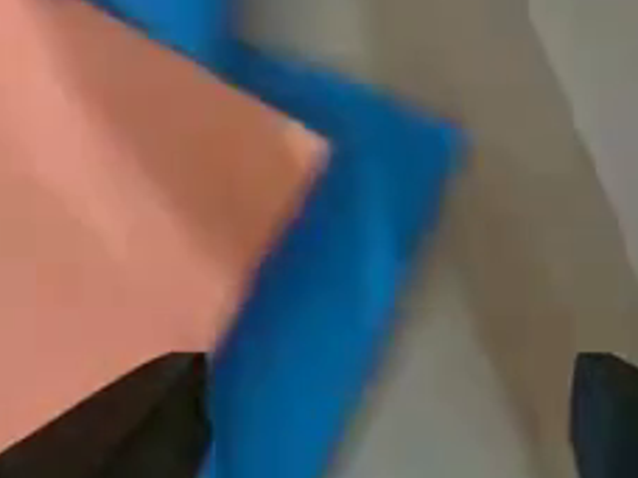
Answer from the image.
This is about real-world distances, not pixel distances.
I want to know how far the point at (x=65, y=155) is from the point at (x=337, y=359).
6.8cm

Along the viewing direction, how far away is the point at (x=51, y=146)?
18.2cm

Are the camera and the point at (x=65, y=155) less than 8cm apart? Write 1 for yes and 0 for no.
0

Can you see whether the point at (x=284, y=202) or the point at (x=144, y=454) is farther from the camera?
the point at (x=284, y=202)

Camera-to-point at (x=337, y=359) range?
17.6cm

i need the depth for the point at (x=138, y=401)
8.8cm

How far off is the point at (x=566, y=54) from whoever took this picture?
16.9cm

